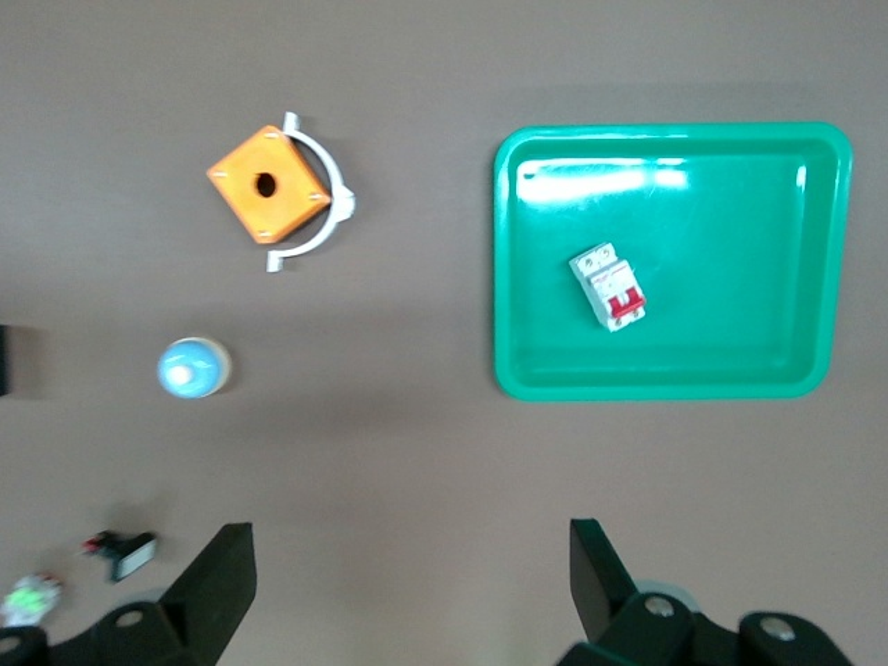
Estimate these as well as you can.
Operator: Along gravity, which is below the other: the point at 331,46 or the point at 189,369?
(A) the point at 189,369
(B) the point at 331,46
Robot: (B)
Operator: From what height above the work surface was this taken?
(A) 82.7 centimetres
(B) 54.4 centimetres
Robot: (B)
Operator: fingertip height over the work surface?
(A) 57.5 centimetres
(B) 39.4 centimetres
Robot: (B)
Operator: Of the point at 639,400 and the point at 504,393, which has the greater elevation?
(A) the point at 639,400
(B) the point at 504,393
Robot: (A)
